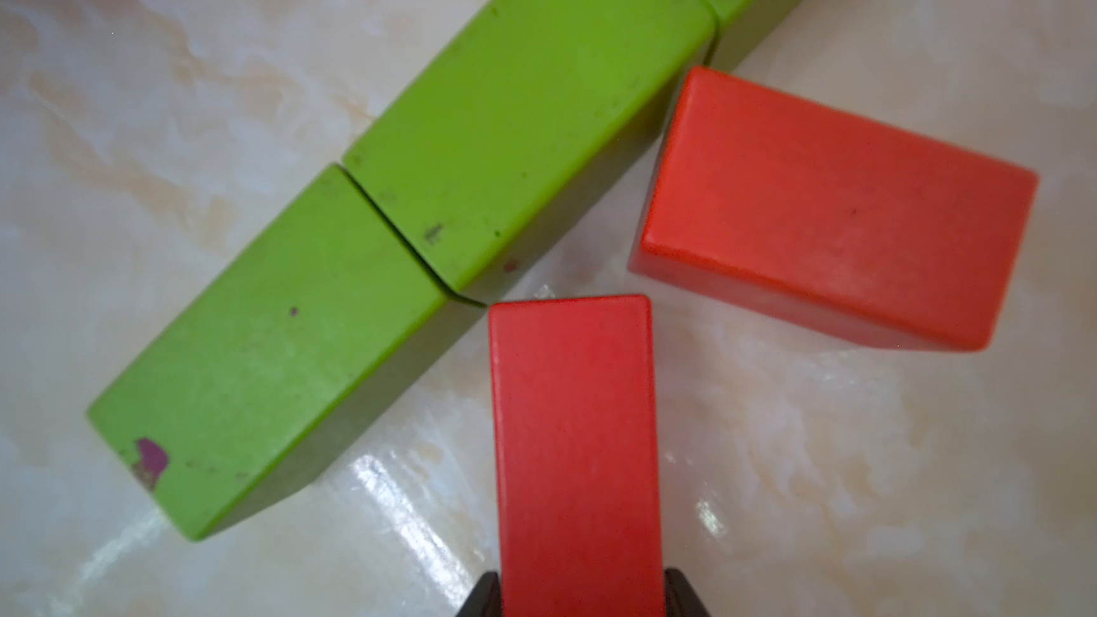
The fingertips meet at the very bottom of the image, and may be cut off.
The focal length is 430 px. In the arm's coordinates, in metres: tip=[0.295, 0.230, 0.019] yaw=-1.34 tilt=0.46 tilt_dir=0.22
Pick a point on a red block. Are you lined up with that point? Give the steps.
Red block: pixel (579, 521)
Spot straight below the gripper: (576, 598)
Error right in the image ≈ 0.000 m
Error up in the image ≈ 0.024 m
Image right, in the arm's axes = (cos(yaw), sin(yaw)) = (cos(-1.34), sin(-1.34)) = (0.229, -0.973)
Image up, in the arm's axes = (-sin(yaw), cos(yaw)) = (0.973, 0.229)
Move = error right × image right + error up × image up = 0.000 × (0.229, -0.973) + 0.024 × (0.973, 0.229) = (0.023, 0.005) m
Goal = tip + move = (0.295, 0.230) + (0.023, 0.005) = (0.318, 0.235) m
Length of the move = √(0.023² + 0.005²) = 0.024 m
Lined up (within 0.02 m)? 0.024 ≥ 0.02, so no
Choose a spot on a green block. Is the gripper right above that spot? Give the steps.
Green block: pixel (326, 318)
Spot straight below the gripper: (576, 598)
Error right in the image ≈ -0.043 m
Error up in the image ≈ 0.056 m
Image right, in the arm's axes = (cos(yaw), sin(yaw)) = (cos(-1.34), sin(-1.34)) = (0.229, -0.973)
Image up, in the arm's axes = (-sin(yaw), cos(yaw)) = (0.973, 0.229)
Move = error right × image right + error up × image up = -0.043 × (0.229, -0.973) + 0.056 × (0.973, 0.229) = (0.045, 0.055) m
Goal = tip + move = (0.295, 0.230) + (0.045, 0.055) = (0.340, 0.285) m
Length of the move = √(0.045² + 0.055²) = 0.071 m
Lined up (within 0.02 m)? 0.071 ≥ 0.02, so no
